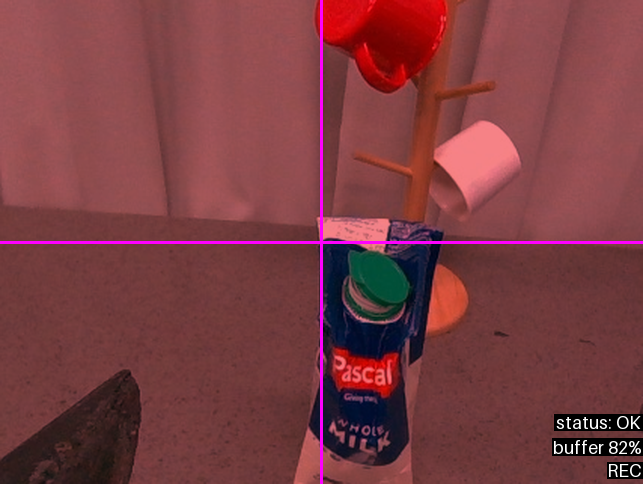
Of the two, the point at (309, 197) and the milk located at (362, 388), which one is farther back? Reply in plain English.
In terms of distance to the camera, between the point at (309, 197) and the milk located at (362, 388) the larger belongs to the point at (309, 197).
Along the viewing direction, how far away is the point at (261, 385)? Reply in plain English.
The camera sees the point at (261, 385) at a depth of 48.4 centimeters.
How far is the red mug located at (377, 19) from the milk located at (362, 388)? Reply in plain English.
A string stretched from the red mug located at (377, 19) to the milk located at (362, 388) would measure 25.4 centimeters.
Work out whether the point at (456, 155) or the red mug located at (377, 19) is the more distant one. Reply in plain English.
Of the point at (456, 155) and the red mug located at (377, 19), the one farther from the camera is the point at (456, 155).
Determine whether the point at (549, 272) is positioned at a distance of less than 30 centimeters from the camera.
no
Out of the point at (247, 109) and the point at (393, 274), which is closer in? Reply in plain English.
Between the point at (247, 109) and the point at (393, 274), the lens is nearest to the point at (393, 274).
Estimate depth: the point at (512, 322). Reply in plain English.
From where the picture was taken, the point at (512, 322) is about 57.6 centimeters away.
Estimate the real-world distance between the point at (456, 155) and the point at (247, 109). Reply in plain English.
The real-world distance between the point at (456, 155) and the point at (247, 109) is approximately 24.8 centimeters.
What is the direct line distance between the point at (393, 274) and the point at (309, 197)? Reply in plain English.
The direct distance between the point at (393, 274) and the point at (309, 197) works out to 42.2 centimeters.
